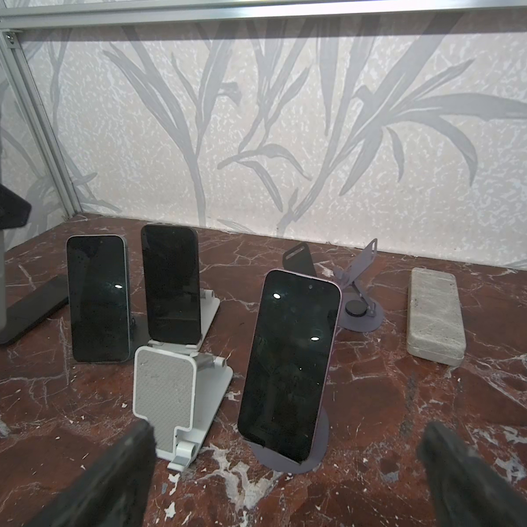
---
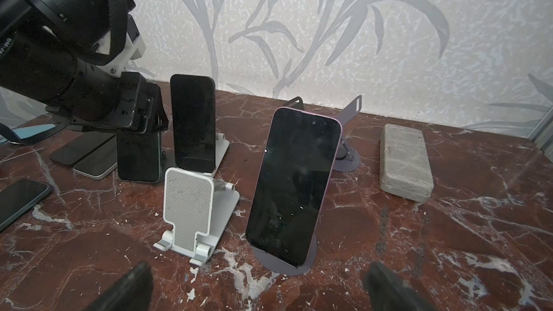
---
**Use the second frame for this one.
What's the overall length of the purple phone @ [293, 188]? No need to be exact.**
143 millimetres

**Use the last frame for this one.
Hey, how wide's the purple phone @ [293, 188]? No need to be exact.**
69 millimetres

